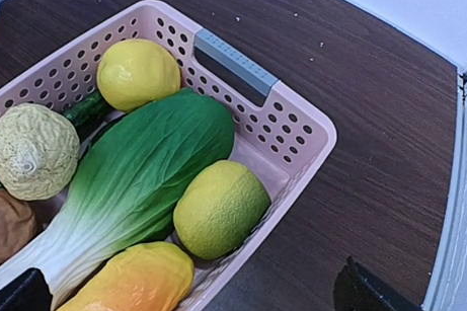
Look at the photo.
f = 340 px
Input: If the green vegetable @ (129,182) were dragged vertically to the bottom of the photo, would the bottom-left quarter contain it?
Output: yes
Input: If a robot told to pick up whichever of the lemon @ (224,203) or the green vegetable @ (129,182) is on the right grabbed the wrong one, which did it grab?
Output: the green vegetable
